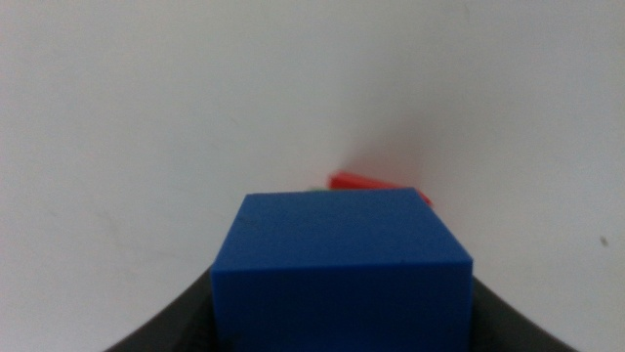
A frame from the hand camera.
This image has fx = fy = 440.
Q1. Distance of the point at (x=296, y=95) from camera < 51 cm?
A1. Yes.

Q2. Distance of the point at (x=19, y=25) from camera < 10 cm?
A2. No.

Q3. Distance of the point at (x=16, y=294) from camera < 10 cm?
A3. No.

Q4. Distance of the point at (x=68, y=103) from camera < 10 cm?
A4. No.

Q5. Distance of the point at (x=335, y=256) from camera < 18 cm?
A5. Yes.

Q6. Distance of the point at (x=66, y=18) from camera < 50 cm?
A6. Yes.

